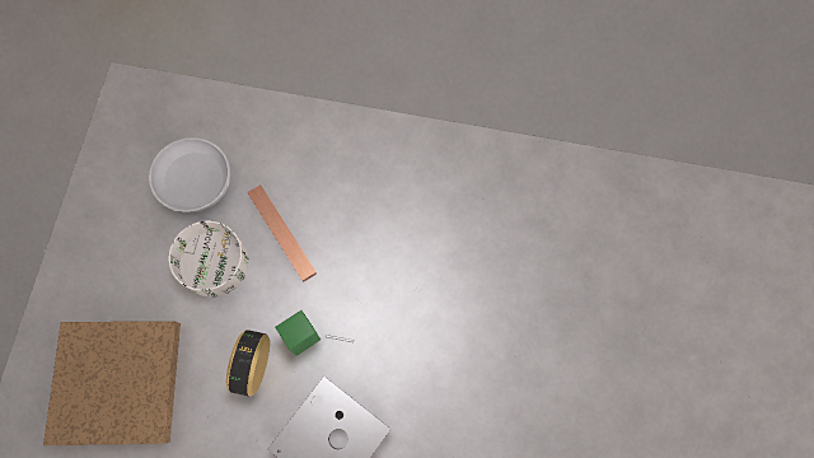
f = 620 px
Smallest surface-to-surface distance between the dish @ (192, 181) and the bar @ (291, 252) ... 3 cm
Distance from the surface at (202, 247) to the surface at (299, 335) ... 22 cm
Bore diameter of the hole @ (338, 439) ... 3 cm
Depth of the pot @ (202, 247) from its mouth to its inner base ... 4 cm
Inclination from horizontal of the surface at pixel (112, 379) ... 0°
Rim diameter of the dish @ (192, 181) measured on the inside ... 11 cm
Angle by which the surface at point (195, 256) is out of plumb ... 90°
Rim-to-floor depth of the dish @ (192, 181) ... 2 cm
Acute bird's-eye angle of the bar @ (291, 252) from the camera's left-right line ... 56°
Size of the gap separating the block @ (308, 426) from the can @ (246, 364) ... 6 cm
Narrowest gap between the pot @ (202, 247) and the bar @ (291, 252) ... 5 cm
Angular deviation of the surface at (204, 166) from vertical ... 90°
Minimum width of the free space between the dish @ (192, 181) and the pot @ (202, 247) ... 3 cm
